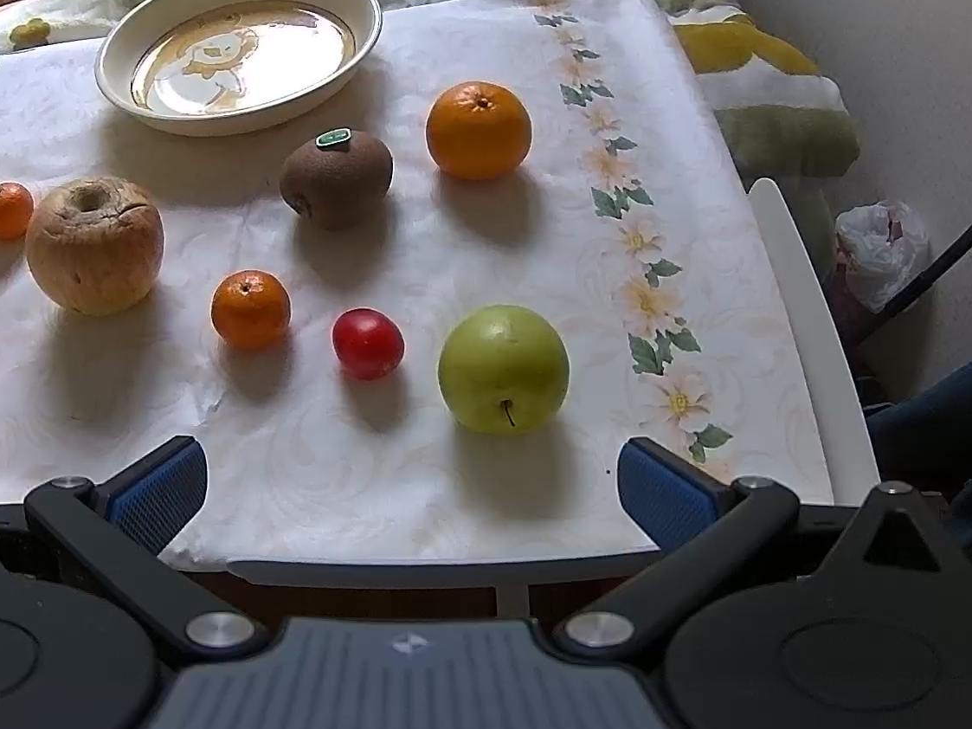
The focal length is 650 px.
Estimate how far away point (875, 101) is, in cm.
70.3
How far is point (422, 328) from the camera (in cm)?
30.1
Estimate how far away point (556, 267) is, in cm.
32.1
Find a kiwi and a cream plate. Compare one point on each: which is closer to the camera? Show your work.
Kiwi: at (338, 178), depth ~ 30.9 cm
Cream plate: at (239, 48), depth ~ 42.6 cm
Compare the depths: 30.9 < 42.6
Closer: kiwi
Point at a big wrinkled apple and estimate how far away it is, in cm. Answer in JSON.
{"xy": [93, 245], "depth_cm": 26.3}
